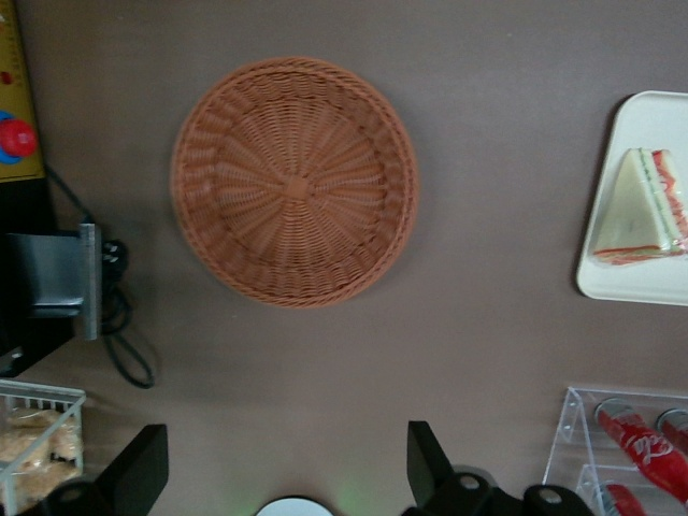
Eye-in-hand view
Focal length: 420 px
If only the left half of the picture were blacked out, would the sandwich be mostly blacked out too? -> no
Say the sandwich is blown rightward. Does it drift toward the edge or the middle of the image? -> the edge
